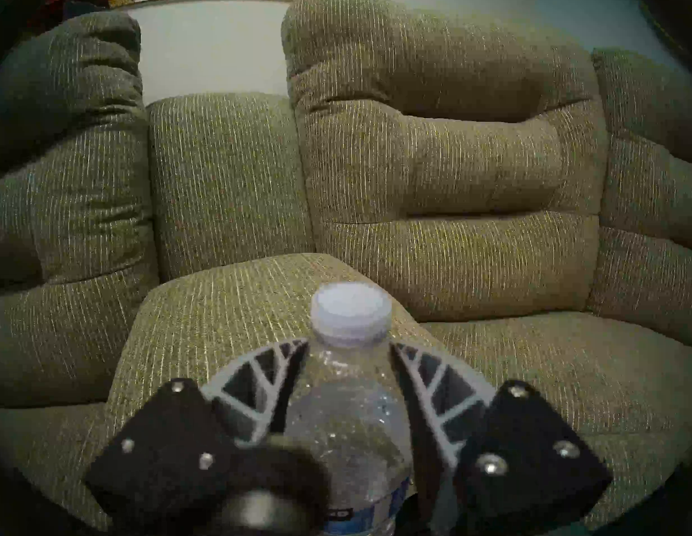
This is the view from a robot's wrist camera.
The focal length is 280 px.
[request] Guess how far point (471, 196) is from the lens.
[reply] 51.0 centimeters
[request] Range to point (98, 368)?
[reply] 33.0 centimeters
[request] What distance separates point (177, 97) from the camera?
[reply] 48.9 centimeters
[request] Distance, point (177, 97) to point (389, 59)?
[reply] 42.6 centimeters
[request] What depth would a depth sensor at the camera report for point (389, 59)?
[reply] 44.7 centimeters
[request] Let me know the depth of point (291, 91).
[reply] 53.0 centimeters
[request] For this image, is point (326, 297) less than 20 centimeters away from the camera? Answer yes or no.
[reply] yes
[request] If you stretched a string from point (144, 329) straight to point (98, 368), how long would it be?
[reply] 17.6 centimeters
